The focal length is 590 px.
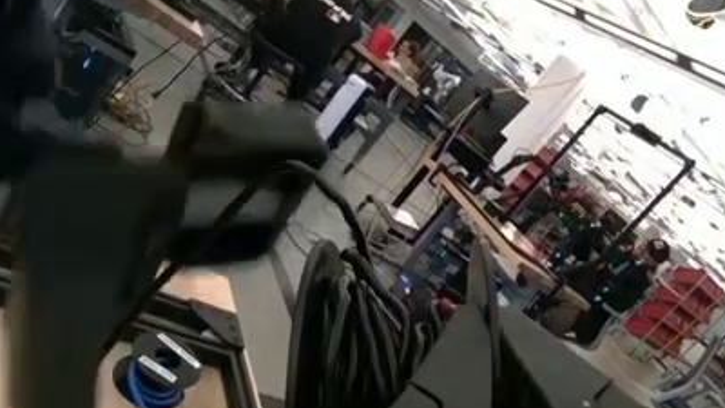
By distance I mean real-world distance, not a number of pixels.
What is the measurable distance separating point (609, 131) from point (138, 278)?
3.959 meters

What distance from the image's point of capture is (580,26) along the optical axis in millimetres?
4709

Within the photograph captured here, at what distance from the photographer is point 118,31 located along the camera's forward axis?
2237 millimetres

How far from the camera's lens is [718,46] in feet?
12.722

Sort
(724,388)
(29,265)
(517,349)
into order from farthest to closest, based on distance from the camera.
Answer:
(724,388) → (29,265) → (517,349)

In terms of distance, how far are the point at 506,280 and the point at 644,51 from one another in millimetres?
2319

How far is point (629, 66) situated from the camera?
455.2 cm

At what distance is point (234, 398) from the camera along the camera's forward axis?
601mm

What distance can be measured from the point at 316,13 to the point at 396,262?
1628mm

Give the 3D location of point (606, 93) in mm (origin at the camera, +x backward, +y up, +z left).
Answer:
(-4633, 906, -2001)

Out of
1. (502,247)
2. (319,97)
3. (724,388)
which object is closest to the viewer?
(502,247)

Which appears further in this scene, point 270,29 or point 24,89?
point 270,29

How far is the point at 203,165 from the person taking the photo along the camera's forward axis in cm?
15.4

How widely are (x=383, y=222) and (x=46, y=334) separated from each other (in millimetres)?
4009

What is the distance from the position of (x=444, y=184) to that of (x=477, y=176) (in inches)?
12.64

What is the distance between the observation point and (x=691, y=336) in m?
4.363

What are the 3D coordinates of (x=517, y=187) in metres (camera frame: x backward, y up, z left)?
(-3.659, 0.104, -0.996)

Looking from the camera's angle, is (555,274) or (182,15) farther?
(555,274)

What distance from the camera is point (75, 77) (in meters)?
2.312

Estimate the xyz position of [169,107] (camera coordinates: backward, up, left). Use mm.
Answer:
(-3721, 574, 1146)

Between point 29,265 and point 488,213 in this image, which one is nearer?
point 29,265

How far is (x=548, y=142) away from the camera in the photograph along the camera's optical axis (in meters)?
3.993

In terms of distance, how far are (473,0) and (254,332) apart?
3.938 meters
